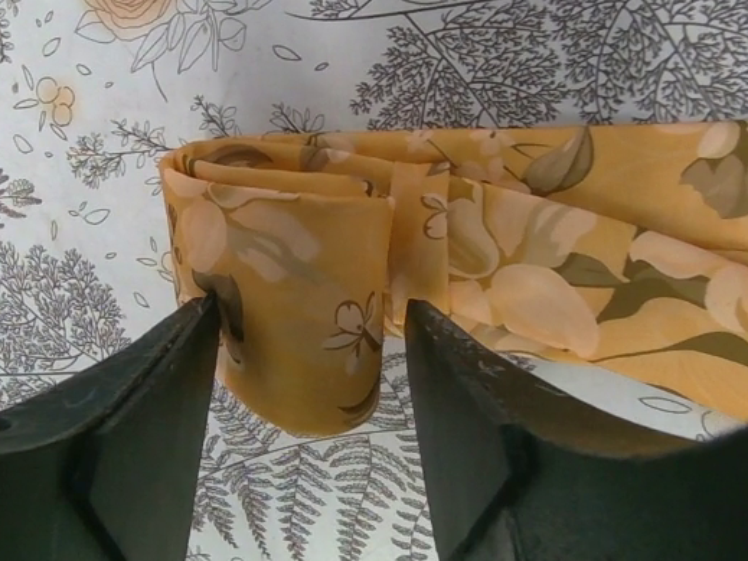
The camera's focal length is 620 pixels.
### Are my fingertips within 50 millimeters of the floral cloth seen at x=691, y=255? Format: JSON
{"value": false}

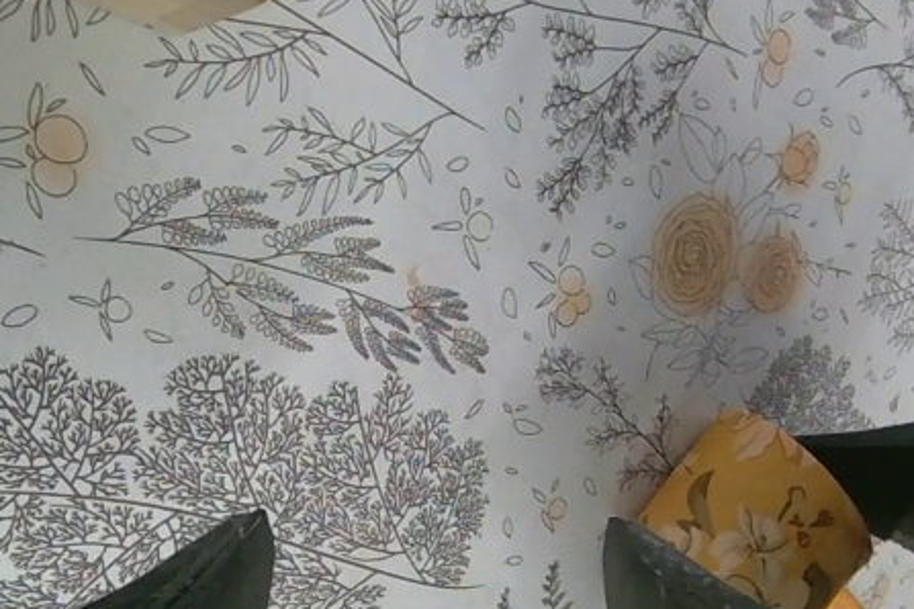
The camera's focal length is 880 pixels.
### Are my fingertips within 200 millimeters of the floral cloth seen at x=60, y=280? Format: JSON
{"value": true}

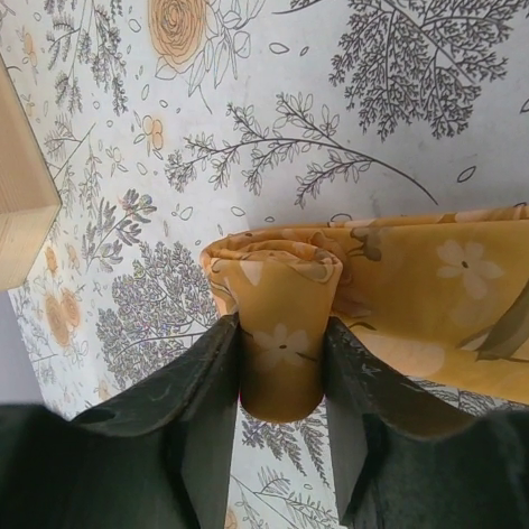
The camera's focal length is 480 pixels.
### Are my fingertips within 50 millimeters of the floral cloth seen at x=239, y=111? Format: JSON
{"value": false}

